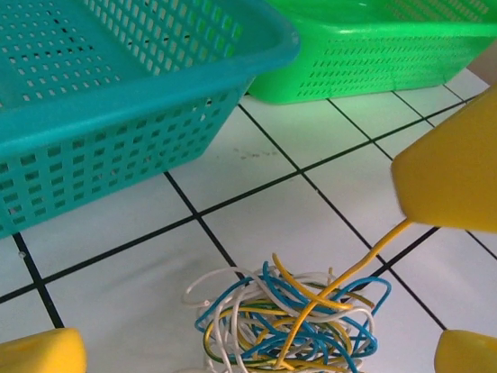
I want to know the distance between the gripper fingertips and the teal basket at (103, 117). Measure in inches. 3.8 inches
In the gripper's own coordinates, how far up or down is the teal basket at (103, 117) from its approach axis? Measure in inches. up 1.9 inches
